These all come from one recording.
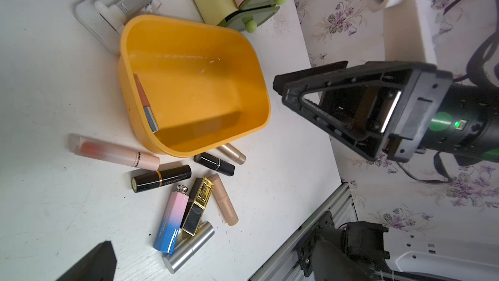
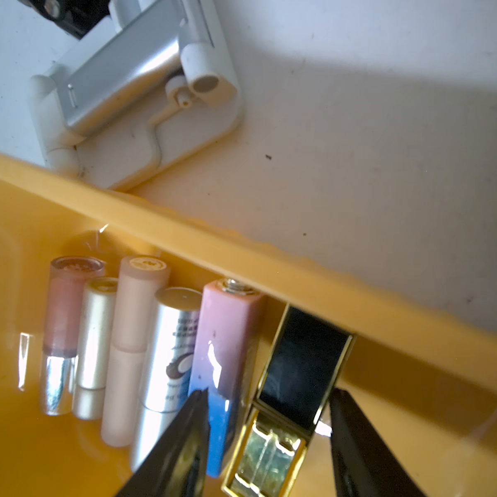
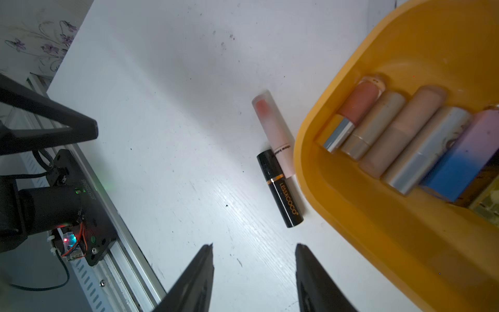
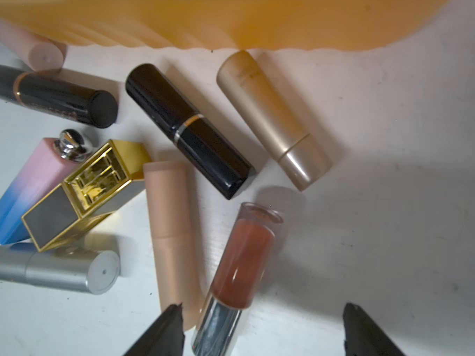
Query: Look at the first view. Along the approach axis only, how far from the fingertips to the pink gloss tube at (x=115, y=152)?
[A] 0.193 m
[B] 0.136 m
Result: B
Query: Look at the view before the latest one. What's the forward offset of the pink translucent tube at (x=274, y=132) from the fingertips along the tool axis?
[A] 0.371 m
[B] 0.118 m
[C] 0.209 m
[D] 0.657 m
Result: B
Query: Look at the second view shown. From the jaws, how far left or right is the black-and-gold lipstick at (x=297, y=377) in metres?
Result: 0.011 m right
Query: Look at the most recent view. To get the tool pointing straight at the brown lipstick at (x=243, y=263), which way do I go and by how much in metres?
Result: 0.008 m left, 0.009 m up
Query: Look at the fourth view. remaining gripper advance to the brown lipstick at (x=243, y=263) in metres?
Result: 0.019 m
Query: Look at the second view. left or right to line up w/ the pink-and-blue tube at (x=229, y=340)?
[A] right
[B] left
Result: B
